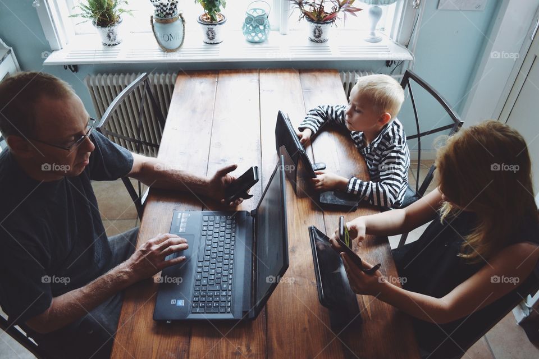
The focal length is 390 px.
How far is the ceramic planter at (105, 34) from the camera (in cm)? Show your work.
Opposite edges: (92, 23), (121, 23)
True size ~ 16.9 cm
Size in the image = 121 - 92 = 29 px
Depth = focal length * true size / size in the image = 390 * 16.9 / 29 = 227.3 cm
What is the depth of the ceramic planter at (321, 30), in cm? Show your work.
Opposite edges: (307, 21), (333, 21)
True size ~ 15.7 cm
Size in the image = 333 - 307 = 26 px
Depth = focal length * true size / size in the image = 390 * 15.7 / 26 = 235.5 cm
